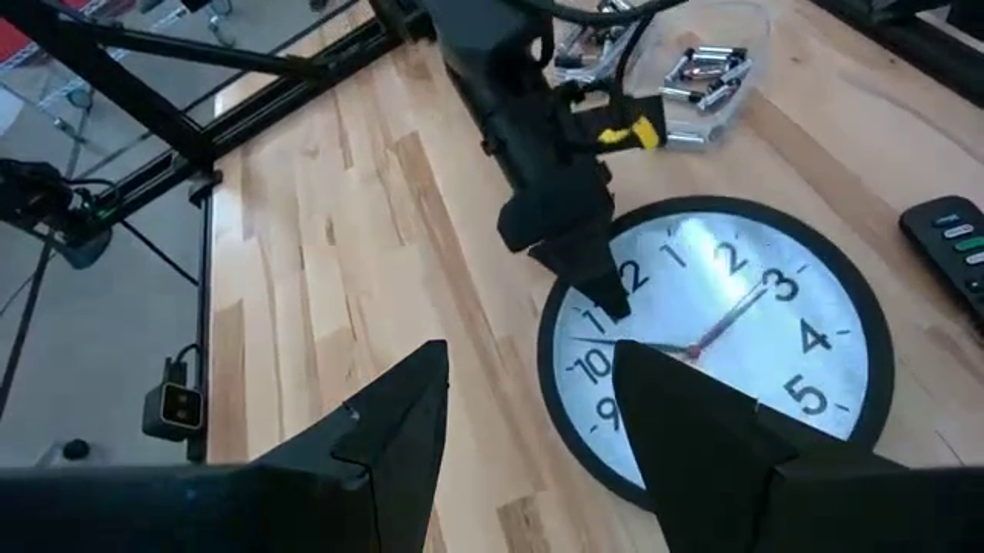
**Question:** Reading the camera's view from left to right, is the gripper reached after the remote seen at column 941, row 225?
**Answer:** No

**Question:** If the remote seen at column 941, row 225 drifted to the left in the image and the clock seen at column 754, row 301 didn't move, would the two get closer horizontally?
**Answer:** Yes

